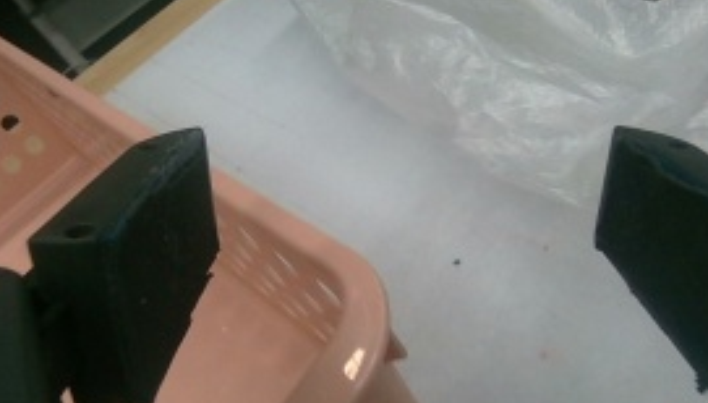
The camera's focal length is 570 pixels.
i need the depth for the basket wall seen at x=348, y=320 I'd estimate 3.8 in.
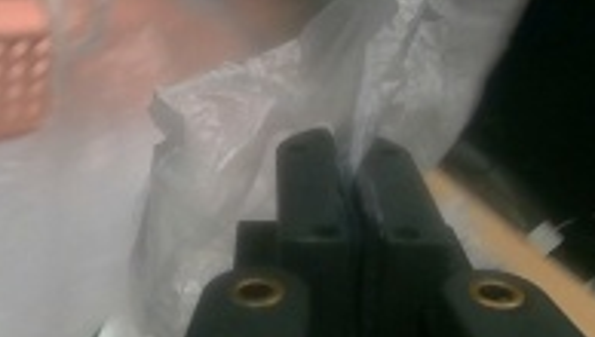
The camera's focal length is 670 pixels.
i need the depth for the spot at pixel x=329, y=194 I'd estimate 3.6 in.
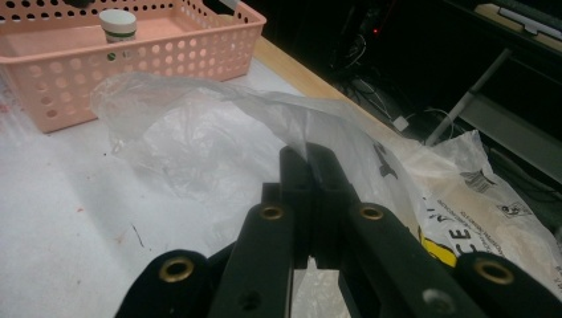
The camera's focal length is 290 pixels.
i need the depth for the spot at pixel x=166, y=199 I'd estimate 10.2 in.
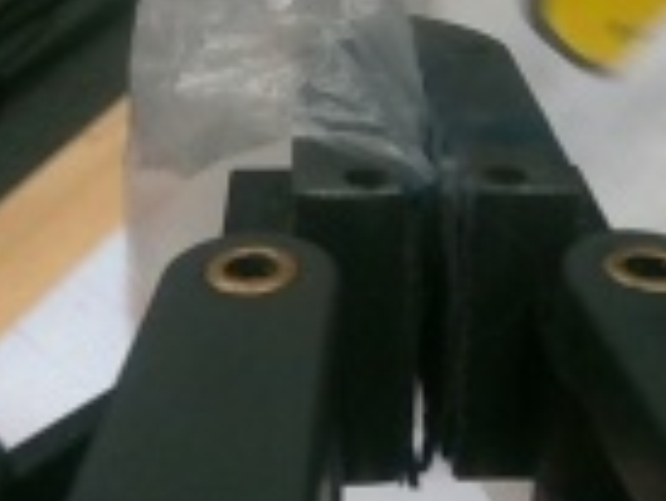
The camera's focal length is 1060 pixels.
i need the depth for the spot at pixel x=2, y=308 I'd estimate 17.0 in.
